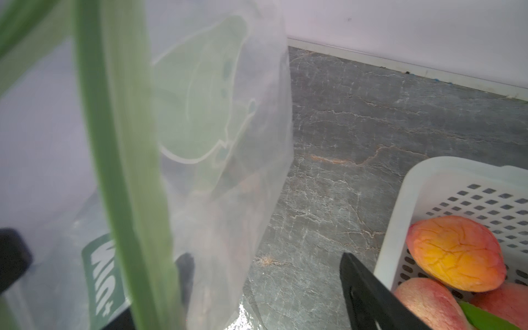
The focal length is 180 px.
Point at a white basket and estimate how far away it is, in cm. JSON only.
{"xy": [448, 186], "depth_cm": 18.0}
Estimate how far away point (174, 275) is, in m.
0.079
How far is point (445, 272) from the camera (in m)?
0.177
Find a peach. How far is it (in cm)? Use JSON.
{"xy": [453, 246], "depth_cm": 17.3}
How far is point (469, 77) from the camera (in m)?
0.281
